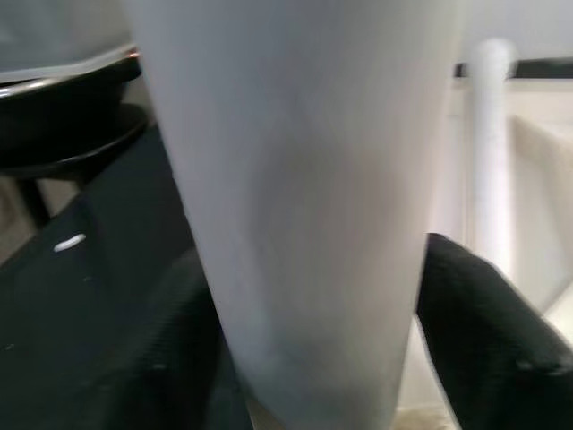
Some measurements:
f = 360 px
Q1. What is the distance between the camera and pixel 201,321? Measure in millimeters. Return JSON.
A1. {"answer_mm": 65}

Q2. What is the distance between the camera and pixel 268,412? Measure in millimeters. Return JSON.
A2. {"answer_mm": 73}

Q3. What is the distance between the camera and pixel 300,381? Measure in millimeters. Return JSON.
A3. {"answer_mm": 65}

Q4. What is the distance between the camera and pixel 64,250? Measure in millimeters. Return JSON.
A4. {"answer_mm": 307}

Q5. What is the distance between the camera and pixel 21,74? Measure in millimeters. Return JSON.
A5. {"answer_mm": 502}

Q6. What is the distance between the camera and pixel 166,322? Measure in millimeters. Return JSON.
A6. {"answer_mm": 61}

